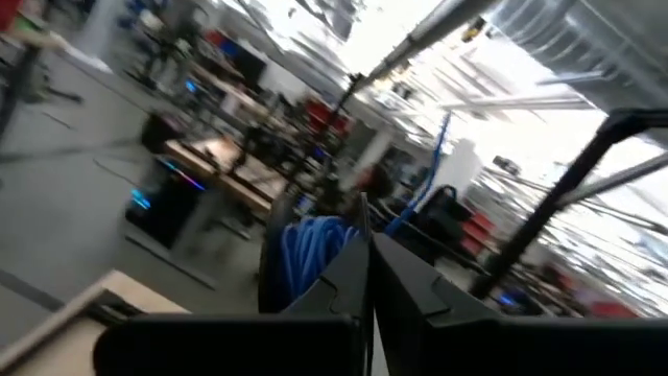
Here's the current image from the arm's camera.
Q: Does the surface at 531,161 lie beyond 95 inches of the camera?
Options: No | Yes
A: Yes
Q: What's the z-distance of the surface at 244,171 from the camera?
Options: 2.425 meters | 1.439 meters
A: 2.425 meters
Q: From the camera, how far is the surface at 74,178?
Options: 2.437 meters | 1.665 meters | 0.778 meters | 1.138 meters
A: 2.437 meters
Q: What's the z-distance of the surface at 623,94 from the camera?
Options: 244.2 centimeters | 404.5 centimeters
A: 244.2 centimeters
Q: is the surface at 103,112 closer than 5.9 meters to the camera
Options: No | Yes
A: Yes
